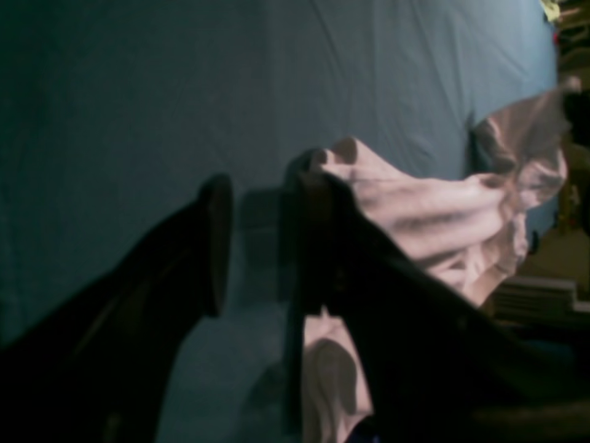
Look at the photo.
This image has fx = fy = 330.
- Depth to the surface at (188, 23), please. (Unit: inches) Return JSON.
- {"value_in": 6.7}
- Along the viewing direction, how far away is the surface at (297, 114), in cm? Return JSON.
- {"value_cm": 22.9}
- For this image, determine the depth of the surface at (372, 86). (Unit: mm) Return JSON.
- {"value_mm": 297}
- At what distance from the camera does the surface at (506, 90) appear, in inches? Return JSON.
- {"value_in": 25.0}
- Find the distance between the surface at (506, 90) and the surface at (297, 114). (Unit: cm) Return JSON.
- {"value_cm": 58.3}
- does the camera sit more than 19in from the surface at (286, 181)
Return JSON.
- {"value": false}
